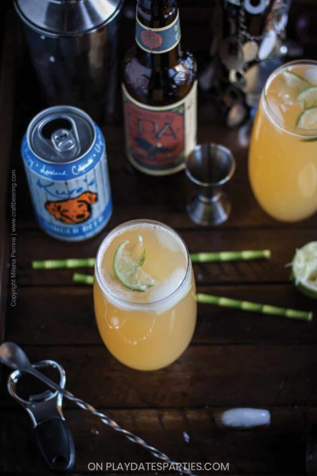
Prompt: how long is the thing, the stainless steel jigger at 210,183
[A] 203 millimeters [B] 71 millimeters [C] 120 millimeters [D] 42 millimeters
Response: B

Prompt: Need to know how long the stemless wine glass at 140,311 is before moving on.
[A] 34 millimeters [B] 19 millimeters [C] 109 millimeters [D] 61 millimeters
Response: C

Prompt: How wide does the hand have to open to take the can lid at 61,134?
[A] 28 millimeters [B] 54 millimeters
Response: B

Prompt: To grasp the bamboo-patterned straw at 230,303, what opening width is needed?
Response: 5 millimeters

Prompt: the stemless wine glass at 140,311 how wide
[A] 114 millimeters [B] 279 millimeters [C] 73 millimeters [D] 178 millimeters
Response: C

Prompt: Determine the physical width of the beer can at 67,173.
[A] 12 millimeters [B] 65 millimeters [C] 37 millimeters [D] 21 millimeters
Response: B

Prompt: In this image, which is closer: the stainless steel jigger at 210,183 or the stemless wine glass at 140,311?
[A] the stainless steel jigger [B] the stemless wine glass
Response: B

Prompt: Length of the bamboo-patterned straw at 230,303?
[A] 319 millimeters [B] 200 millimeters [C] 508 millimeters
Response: B

